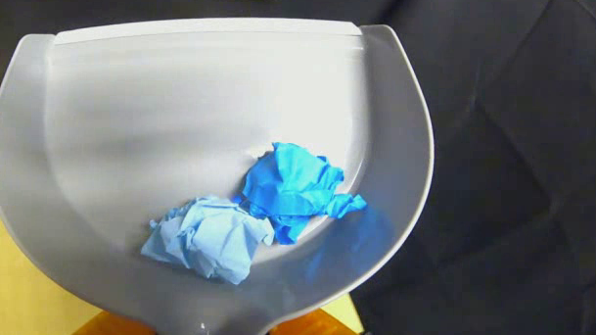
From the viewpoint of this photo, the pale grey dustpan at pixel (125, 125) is 13.6 cm away.
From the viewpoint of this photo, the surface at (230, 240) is 13.2 cm away.
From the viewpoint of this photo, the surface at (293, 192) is 14.5 cm away.
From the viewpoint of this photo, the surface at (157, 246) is 12.7 cm away.
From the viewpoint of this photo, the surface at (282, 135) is 15.5 cm away.
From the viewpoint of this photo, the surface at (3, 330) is 14.2 cm away.
